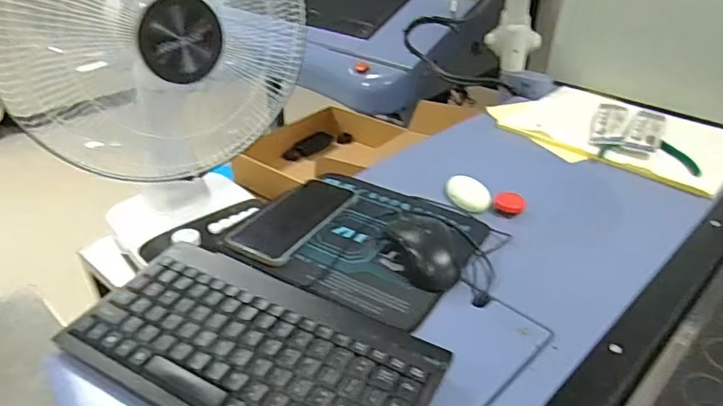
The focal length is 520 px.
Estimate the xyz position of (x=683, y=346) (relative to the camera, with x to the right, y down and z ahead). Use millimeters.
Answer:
(278, 124, 453)

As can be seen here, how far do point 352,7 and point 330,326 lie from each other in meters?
2.267

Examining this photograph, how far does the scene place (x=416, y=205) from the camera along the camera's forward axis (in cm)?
63.7

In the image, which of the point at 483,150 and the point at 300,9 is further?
the point at 300,9

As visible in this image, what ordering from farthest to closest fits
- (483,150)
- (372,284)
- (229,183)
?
(229,183), (483,150), (372,284)

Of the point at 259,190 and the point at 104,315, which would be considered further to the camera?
the point at 259,190

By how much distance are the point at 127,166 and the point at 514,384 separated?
814 millimetres

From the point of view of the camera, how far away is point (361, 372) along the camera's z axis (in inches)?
15.58

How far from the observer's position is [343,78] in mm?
1629

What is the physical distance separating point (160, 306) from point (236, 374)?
0.107 meters

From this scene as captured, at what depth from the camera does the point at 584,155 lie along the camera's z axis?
2.470ft

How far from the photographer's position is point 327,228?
1.953 feet

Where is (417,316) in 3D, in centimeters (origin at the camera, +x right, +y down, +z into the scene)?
(5.1, 10.4, 48.1)

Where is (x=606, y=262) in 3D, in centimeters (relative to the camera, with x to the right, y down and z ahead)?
(26.2, 6.4, 56.1)

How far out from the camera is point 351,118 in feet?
4.860

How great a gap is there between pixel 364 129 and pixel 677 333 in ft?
3.616

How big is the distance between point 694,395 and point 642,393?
0.132ft

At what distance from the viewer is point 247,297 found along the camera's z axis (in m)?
0.458

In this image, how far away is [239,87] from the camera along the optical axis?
952mm

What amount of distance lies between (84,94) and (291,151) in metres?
0.561

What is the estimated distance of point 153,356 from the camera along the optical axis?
16.29 inches

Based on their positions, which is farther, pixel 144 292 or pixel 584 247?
pixel 584 247

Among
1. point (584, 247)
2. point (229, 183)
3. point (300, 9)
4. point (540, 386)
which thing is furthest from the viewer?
point (229, 183)
